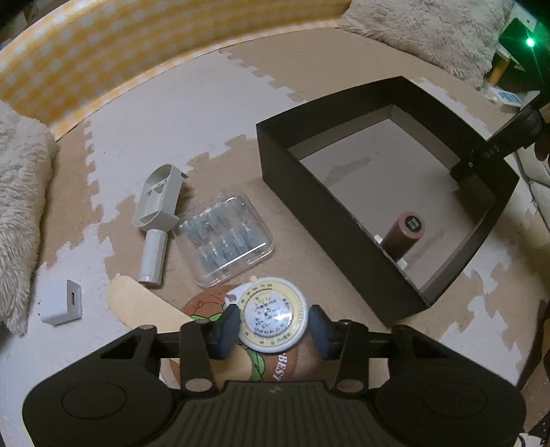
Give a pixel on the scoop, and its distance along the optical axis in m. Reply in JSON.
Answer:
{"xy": [158, 209], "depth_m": 0.200}

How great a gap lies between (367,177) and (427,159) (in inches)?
3.63

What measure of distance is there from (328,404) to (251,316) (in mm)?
112

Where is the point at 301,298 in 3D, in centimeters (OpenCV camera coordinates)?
(1.8, 3.1, 16.3)

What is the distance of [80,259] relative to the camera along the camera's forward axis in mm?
213

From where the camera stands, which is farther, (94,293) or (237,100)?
(237,100)

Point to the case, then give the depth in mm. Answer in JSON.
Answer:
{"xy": [224, 241], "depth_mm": 205}

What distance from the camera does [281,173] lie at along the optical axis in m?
0.193

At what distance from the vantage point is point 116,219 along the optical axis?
230 mm

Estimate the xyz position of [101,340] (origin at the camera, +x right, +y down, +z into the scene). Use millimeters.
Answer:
(-154, 80, 181)

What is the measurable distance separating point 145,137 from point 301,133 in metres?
0.206

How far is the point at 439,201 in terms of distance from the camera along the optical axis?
222 millimetres

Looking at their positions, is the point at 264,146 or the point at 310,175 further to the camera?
the point at 264,146

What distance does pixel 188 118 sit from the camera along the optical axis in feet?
0.946

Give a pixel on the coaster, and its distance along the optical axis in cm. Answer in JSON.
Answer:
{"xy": [206, 302], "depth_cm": 18.8}

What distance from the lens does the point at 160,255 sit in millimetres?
197

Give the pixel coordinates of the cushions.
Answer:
(21, 206)

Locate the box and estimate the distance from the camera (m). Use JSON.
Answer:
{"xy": [309, 192], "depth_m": 0.171}

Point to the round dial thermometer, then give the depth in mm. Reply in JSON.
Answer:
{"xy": [271, 319], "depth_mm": 159}

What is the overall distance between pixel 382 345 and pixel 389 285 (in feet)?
0.200

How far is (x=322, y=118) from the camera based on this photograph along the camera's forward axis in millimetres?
213

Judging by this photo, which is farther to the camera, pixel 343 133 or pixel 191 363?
pixel 343 133

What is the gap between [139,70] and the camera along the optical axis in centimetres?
33.9
